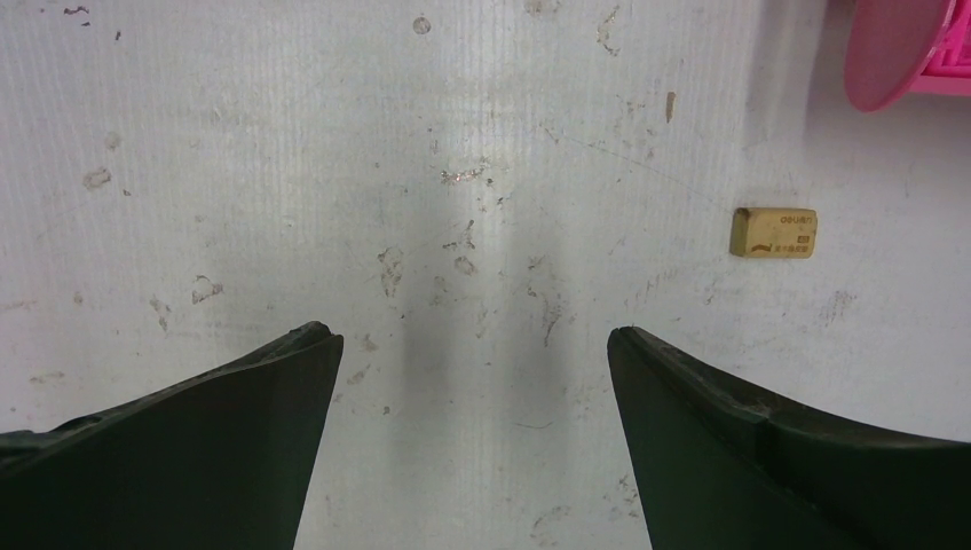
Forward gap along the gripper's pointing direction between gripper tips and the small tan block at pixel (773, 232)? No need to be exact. 0.07 m
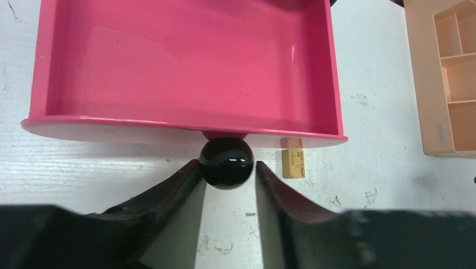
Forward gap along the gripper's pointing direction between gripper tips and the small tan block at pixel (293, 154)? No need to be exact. 0.07 m
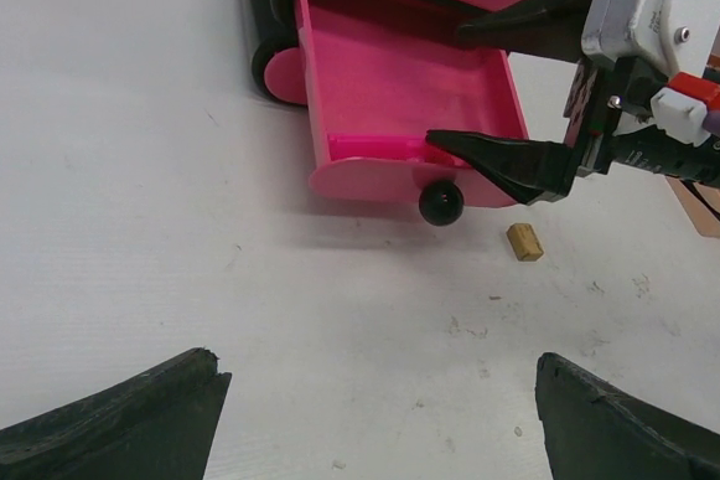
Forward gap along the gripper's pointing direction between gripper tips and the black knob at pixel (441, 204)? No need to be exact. 0.19 m
